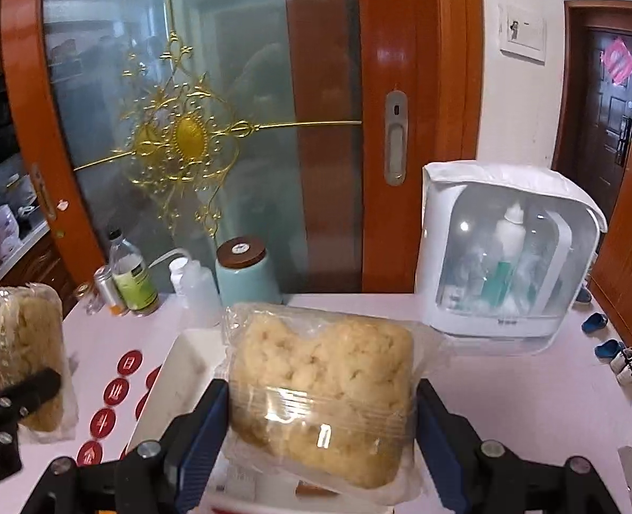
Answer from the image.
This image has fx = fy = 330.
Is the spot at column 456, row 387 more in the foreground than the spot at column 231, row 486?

nope

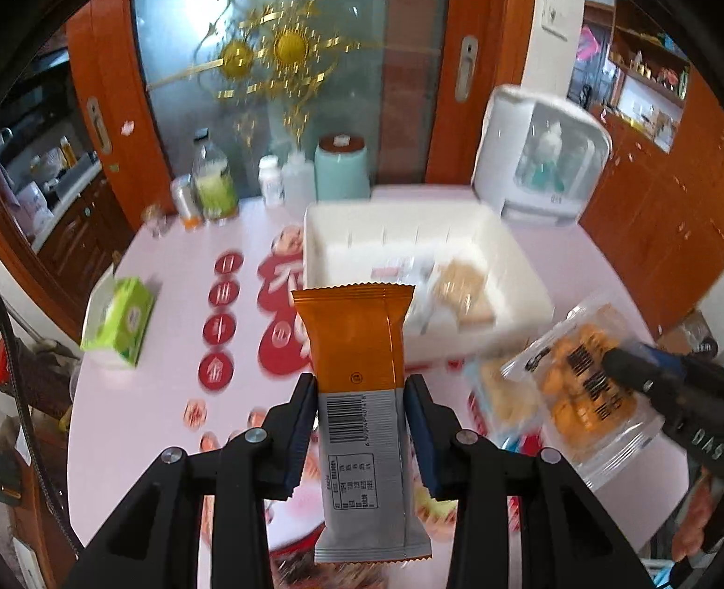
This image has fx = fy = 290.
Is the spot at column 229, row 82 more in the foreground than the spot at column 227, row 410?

nope

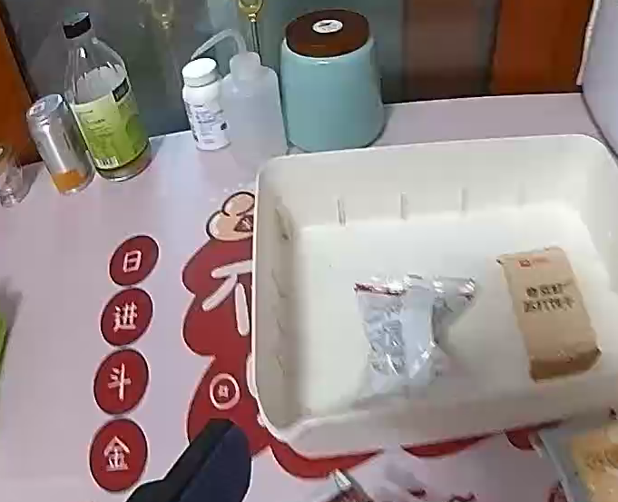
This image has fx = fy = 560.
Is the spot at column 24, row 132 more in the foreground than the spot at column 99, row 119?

nope

